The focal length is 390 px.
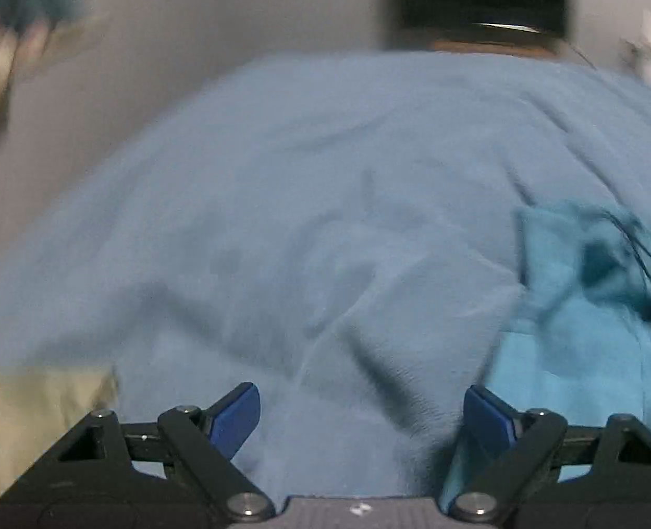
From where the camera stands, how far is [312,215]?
348 mm

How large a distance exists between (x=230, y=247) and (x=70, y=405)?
7.43 inches

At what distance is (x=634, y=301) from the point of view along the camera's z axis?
0.211 metres

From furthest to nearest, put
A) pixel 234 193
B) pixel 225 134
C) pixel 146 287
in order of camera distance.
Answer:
pixel 225 134 > pixel 234 193 > pixel 146 287

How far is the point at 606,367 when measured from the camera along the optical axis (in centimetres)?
17.7

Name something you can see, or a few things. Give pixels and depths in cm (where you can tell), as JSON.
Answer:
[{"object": "garment", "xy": [612, 346], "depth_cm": 18.8}, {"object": "pale olive cloth", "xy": [13, 419]}, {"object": "bare bed cover", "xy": [326, 210], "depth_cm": 35.2}]

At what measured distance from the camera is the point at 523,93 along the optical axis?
23.44 inches

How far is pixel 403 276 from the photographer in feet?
0.828

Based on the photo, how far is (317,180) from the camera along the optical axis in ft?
1.335

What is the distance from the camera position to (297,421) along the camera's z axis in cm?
20.5

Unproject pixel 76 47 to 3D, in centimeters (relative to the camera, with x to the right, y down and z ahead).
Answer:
(-129.8, -113.3, 145.4)

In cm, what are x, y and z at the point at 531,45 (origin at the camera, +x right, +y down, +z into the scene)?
(93.9, -107.5, 144.1)

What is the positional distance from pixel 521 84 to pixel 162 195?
660 millimetres

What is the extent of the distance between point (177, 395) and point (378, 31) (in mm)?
2090

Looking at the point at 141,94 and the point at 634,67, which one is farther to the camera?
the point at 141,94

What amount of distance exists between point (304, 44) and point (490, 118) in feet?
6.093

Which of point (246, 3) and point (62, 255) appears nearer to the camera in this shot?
point (62, 255)

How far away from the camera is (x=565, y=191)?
1.125ft
